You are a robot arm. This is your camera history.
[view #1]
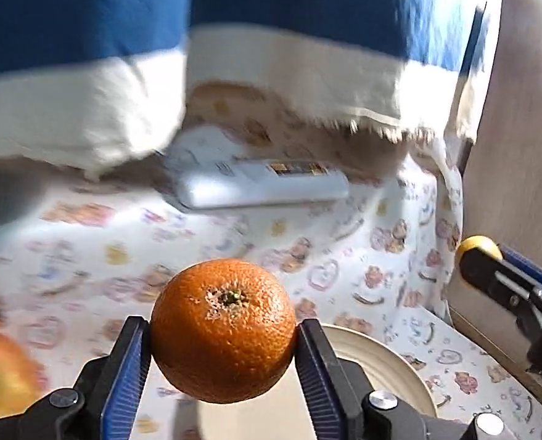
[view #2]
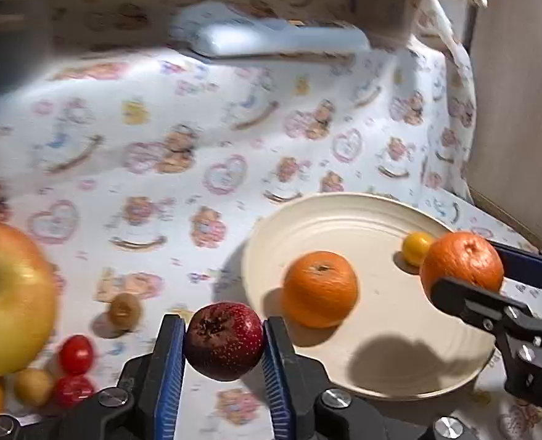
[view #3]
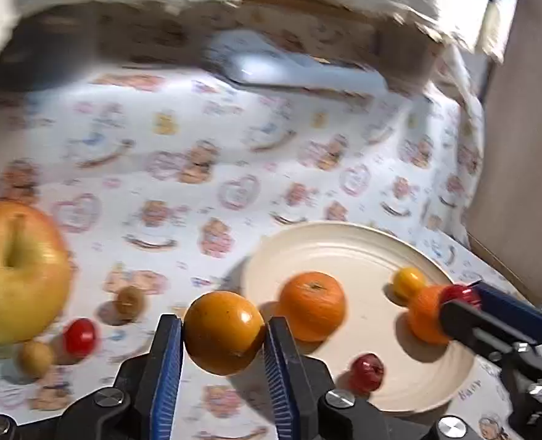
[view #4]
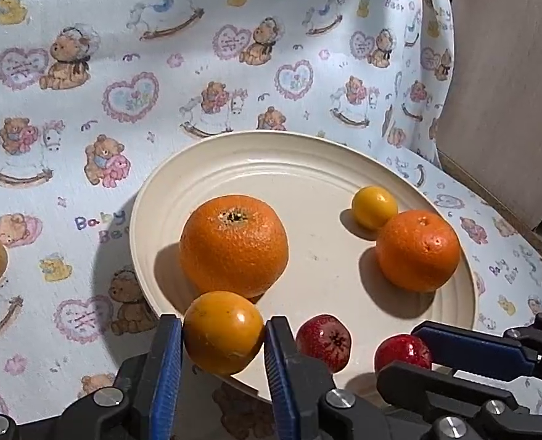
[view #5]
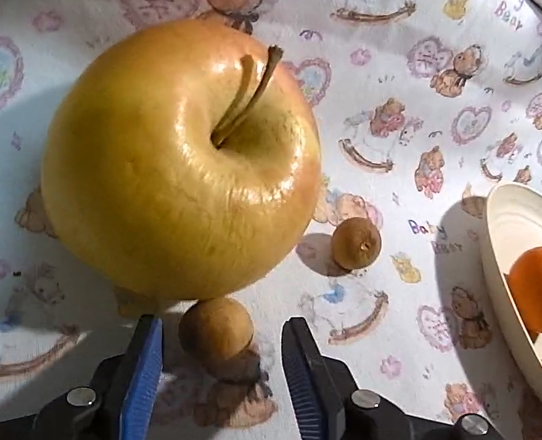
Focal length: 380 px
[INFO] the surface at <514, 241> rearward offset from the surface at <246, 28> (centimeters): 10
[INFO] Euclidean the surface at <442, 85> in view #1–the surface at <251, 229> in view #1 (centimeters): 19
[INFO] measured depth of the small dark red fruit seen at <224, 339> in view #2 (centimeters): 11
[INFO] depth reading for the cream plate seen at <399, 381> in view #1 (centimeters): 31
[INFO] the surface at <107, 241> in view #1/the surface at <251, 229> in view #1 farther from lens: surface at <251, 229> in view #1
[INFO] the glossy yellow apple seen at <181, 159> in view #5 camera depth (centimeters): 9
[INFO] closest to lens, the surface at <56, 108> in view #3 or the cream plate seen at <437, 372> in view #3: surface at <56, 108> in view #3
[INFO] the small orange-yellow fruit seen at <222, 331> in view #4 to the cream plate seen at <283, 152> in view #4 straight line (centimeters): 17
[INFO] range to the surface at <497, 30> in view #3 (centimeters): 27
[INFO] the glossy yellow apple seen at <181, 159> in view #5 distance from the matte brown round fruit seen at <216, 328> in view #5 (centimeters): 5
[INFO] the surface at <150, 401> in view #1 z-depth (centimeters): 27
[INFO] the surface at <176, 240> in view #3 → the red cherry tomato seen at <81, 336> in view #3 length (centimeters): 12
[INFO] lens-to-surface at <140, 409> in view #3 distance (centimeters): 7
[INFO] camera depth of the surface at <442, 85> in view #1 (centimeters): 25
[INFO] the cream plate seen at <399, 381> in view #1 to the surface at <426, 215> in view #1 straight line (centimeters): 20
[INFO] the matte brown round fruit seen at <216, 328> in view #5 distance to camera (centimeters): 11
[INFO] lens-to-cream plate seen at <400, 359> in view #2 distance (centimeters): 22
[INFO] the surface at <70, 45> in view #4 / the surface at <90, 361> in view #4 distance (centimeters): 16
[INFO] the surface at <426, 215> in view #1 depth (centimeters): 43
